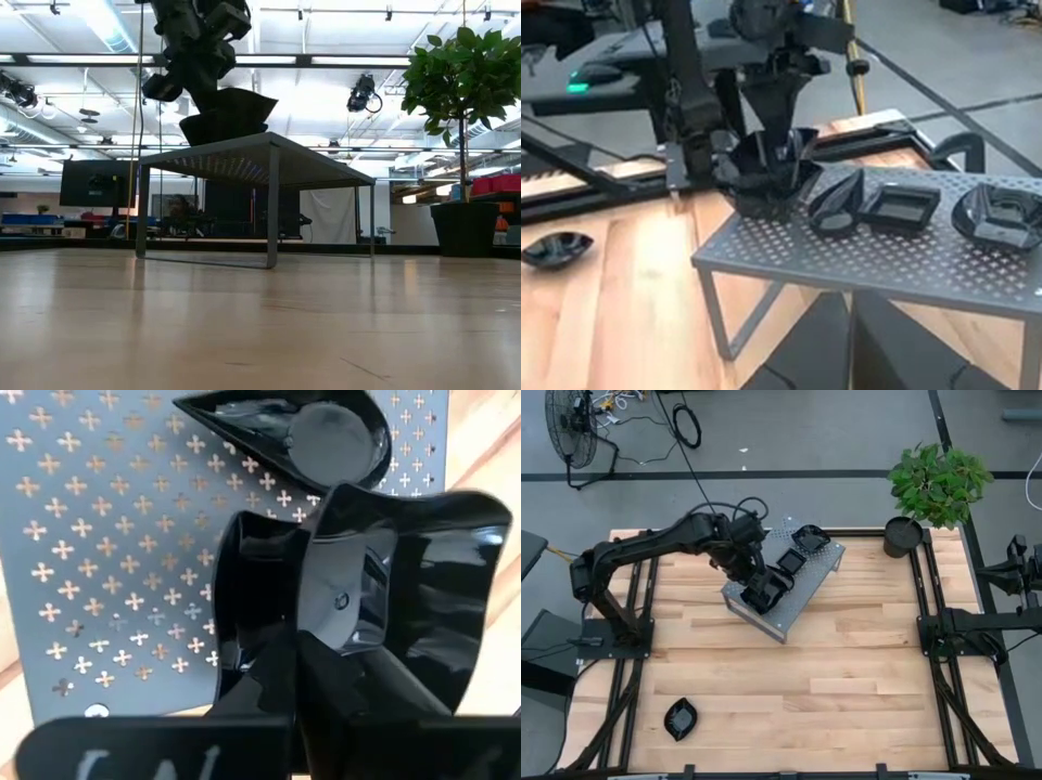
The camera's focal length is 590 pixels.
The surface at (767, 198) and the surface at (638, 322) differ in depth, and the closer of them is the surface at (767, 198).
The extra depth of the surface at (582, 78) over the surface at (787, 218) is 82 centimetres.
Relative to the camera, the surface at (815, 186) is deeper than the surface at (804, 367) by 54 centimetres.
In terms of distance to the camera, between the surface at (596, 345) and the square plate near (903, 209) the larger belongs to the surface at (596, 345).
